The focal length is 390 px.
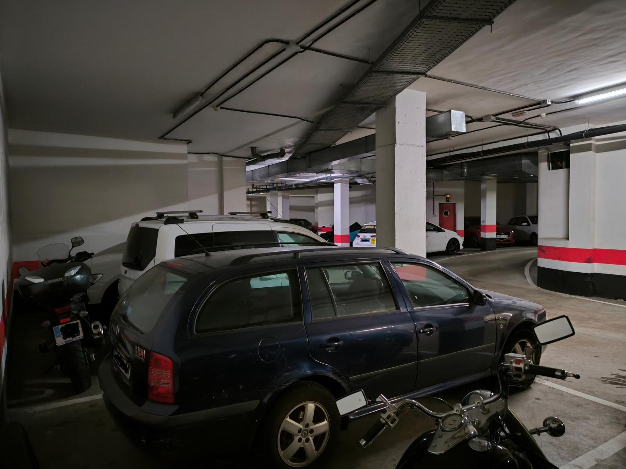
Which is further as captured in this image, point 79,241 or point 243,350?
point 79,241

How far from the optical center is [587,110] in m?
7.66

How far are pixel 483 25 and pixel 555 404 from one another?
351cm

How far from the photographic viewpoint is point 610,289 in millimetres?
7922

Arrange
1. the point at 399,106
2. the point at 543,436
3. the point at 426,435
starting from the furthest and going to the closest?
the point at 399,106 → the point at 543,436 → the point at 426,435

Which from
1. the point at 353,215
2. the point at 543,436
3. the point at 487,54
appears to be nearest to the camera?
the point at 543,436

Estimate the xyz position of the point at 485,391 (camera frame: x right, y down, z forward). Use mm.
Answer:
(745, 678, 1703)

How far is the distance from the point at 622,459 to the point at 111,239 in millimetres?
9329

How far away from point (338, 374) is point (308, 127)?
267 inches

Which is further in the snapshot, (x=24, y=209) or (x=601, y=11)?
(x=24, y=209)

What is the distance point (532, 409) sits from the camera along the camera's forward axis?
3441mm

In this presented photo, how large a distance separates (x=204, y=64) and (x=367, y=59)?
6.65 ft

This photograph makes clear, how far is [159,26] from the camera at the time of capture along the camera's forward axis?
12.6 ft

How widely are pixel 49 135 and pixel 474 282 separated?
33.2 ft

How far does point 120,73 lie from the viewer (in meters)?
5.11

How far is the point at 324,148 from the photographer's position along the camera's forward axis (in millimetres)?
11438

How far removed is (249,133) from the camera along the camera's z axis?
9008 millimetres

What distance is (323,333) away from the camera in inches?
102

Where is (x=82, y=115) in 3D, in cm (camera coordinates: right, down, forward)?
(-413, -214, 708)

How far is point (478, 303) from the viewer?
338 centimetres

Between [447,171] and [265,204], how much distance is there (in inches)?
804

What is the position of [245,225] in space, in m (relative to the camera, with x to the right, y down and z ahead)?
(-0.86, -0.11, 5.04)

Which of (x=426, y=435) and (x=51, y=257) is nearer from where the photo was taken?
(x=426, y=435)
